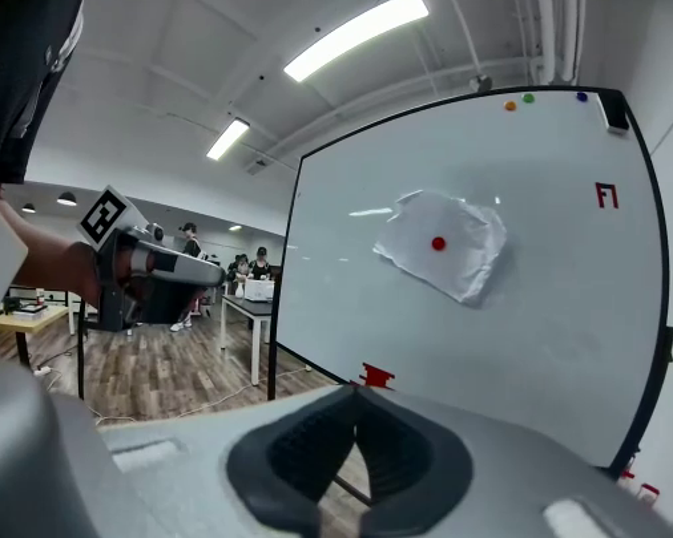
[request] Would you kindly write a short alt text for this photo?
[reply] A wide-angle view past a gripper's dark fingers shows a wrinkled sheet held on a whiteboard by a red magnet, with people in the background.
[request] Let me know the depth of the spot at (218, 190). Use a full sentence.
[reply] From the viewpoint of this photo, the spot at (218, 190) is 13.5 ft away.
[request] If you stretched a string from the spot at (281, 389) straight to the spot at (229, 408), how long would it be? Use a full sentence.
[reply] The 3D distance between the spot at (281, 389) and the spot at (229, 408) comes to 1.9 ft.
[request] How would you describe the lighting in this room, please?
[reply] Bright, from ceiling lights
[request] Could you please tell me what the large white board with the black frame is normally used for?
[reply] It is normally used for writing and drawing on with erasable markers.
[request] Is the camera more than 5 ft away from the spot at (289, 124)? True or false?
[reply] True.
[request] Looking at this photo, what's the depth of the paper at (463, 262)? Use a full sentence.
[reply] The camera sees the paper at (463, 262) at a depth of 1.3 ft.
